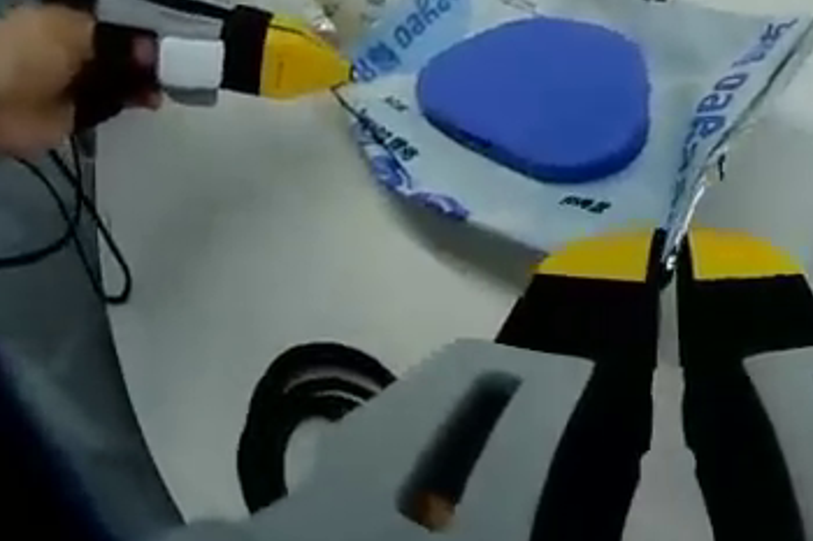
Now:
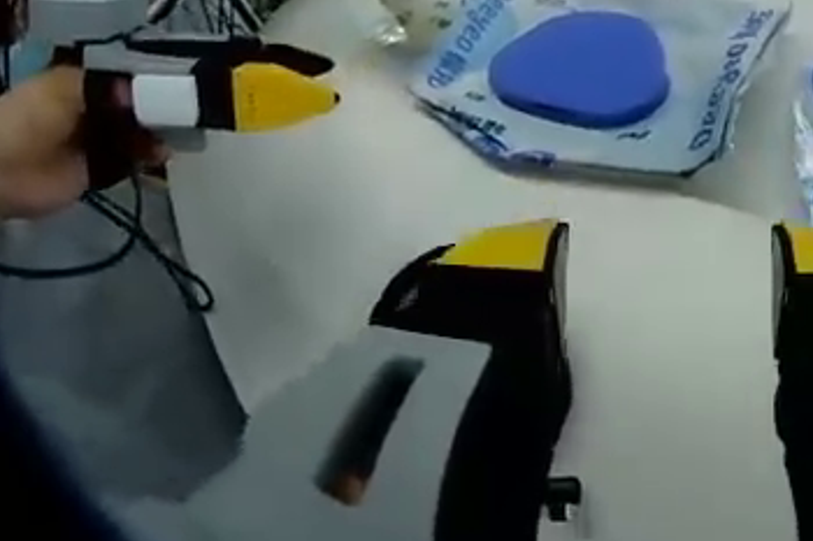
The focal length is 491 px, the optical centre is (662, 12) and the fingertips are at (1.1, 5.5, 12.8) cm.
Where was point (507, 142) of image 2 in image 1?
[414, 174]
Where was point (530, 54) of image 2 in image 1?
[473, 64]
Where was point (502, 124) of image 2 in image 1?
[415, 147]
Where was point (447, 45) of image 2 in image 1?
[381, 35]
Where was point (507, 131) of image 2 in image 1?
[418, 158]
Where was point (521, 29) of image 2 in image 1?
[472, 29]
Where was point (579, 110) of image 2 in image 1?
[515, 151]
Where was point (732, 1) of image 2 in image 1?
[741, 15]
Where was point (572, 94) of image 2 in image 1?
[512, 126]
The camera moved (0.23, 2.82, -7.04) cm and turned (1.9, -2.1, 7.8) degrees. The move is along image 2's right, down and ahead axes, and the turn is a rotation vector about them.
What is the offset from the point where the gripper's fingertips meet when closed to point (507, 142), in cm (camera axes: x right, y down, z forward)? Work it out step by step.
In image 1: (414, 174)
Lens distortion: too large to triangulate
Depth by eye ≈ 23.3 cm
Right of the camera ≈ -7.8 cm
Down from the camera ≈ 6.6 cm
From the fingertips = (right, down, depth) − fingertips = (-7.8, 6.6, 23.3) − (1.1, 5.5, 12.8) = (-8.9, 1.1, 10.5) cm
Is that point where the fingertips would close? no
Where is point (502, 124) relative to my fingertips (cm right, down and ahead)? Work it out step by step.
In image 1: (415, 147)
Lens distortion: too large to triangulate
Depth by eye ≈ 24.6 cm
Right of the camera ≈ -8.5 cm
Down from the camera ≈ 6.0 cm
From the fingertips = (right, down, depth) − fingertips = (-8.5, 6.0, 24.6) − (1.1, 5.5, 12.8) = (-9.6, 0.5, 11.8) cm
Is that point where the fingertips would close? no
